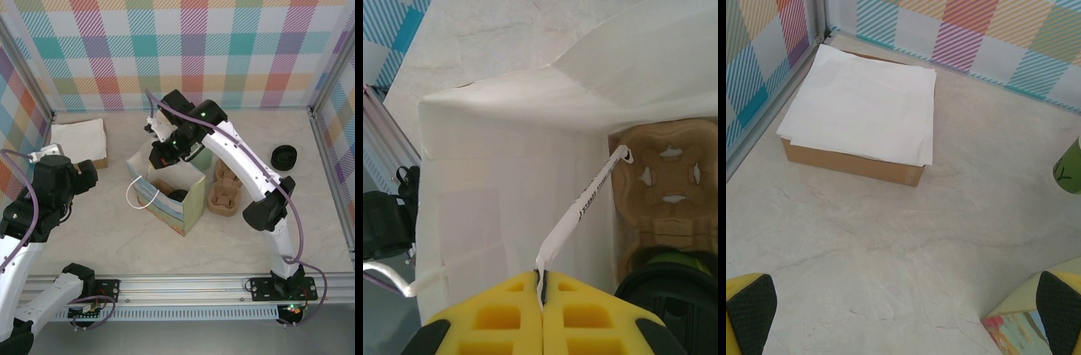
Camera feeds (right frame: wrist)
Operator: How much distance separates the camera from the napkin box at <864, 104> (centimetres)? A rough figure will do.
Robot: 45
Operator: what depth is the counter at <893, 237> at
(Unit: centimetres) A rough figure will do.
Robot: 41
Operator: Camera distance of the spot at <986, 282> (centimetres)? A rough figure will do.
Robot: 40
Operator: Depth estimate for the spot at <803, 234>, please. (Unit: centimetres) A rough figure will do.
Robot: 39
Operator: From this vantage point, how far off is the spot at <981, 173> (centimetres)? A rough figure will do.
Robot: 49
